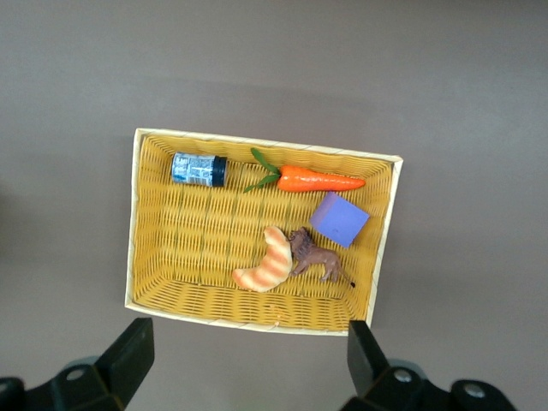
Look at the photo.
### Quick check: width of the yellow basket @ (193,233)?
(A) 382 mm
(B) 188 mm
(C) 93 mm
A

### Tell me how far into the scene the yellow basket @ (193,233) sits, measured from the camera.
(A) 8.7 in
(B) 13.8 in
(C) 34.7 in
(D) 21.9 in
D

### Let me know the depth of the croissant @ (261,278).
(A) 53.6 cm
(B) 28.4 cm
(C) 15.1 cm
A

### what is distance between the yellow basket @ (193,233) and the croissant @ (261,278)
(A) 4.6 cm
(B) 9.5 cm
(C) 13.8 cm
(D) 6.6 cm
C

